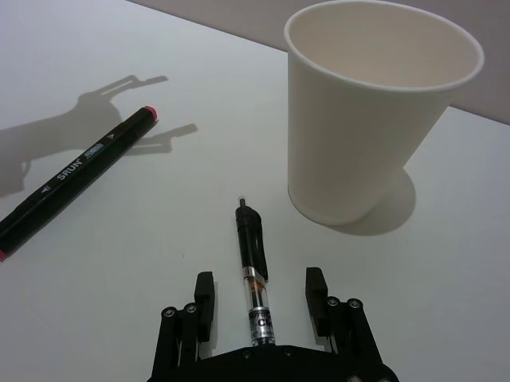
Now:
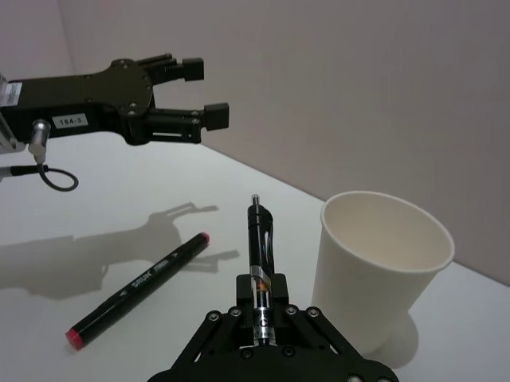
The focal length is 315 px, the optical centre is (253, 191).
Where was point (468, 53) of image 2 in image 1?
out of view
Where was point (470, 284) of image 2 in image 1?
[473, 130]
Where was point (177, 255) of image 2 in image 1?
[114, 136]
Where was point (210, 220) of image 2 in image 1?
[157, 91]
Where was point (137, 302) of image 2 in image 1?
[71, 198]
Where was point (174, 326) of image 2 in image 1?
[122, 219]
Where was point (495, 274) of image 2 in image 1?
[503, 115]
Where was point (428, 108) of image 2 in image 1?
out of view
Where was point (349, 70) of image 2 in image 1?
out of view
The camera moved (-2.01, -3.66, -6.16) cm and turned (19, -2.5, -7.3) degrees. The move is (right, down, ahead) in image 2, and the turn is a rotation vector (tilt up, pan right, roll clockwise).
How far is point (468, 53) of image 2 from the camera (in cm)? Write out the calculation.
Same point in image 1: out of view, so can't triangulate
Estimated depth: about 29.0 cm
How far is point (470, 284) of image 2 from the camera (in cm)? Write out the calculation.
Same point in image 1: (473, 130)
Lens distortion: small
Corrected for the turn = (473, 130) rotated by (-19, 2.5, 7.3) degrees = (495, 266)
Parallax in x = 495 - 470 = 25 px
Pixels from centre = 495 - 253 = 242 px
Depth = (focal length * move right - pixels from centre * move ahead) / parallax = (315 * (-2.01) - 242 * (-6.16)) / 25 = (-633.15 - (-1490.72)) / 25 = 857.57 / 25 = 34.3 cm
